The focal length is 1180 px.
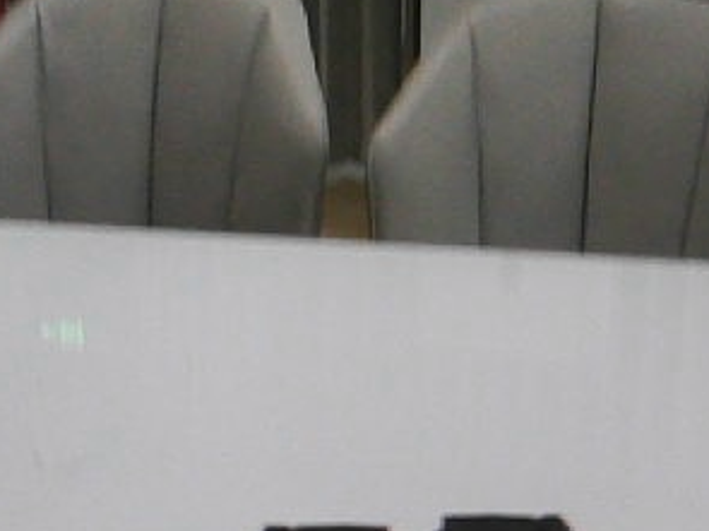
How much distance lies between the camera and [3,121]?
1435mm

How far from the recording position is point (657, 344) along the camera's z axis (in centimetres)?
76.5

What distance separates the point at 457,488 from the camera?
58.3cm

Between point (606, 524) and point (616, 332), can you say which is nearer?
point (606, 524)

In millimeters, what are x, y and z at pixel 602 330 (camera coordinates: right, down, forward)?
(166, 43, 787)

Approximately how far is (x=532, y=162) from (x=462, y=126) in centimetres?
9.5

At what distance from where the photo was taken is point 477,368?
72.6cm

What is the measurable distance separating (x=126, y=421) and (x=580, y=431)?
0.819 feet

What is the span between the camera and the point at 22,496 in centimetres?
57.5

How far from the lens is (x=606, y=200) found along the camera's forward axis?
137.1cm

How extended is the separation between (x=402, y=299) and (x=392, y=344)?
0.270 feet

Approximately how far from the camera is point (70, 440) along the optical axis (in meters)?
0.631

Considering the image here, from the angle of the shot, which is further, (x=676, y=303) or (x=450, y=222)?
(x=450, y=222)

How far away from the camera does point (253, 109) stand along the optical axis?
141.1cm

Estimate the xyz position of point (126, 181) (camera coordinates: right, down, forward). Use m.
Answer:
(-0.286, -0.105, 1.495)

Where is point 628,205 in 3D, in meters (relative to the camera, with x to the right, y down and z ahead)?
(0.316, -0.069, 1.358)

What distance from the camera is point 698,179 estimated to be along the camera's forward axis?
1315 millimetres

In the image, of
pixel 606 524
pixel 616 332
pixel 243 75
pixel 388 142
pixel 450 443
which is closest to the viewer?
pixel 606 524

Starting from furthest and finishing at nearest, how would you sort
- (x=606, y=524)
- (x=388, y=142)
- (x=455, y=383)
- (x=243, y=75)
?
(x=243, y=75) > (x=388, y=142) > (x=455, y=383) > (x=606, y=524)

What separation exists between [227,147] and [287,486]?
90.3 cm

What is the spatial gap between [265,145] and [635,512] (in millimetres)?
900

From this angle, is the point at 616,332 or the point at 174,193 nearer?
the point at 616,332

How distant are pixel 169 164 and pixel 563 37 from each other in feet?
1.659
